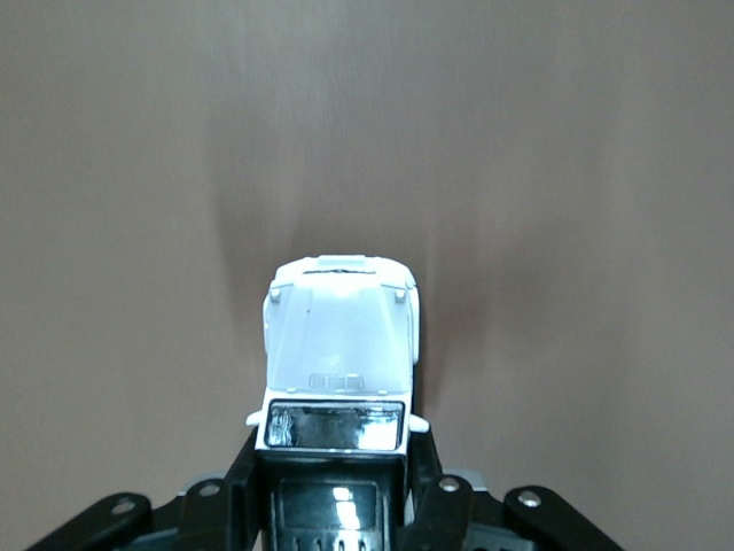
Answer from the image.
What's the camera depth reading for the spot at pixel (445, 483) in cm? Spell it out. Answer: eleven centimetres
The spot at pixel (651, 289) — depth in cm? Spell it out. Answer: sixteen centimetres
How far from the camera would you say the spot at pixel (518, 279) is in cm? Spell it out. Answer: sixteen centimetres
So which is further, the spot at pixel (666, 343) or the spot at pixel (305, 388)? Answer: the spot at pixel (666, 343)
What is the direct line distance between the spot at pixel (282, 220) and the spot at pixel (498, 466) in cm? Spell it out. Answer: thirteen centimetres
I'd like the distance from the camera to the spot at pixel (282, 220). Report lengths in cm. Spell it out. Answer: sixteen centimetres
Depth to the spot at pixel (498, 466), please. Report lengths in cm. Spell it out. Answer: seventeen centimetres
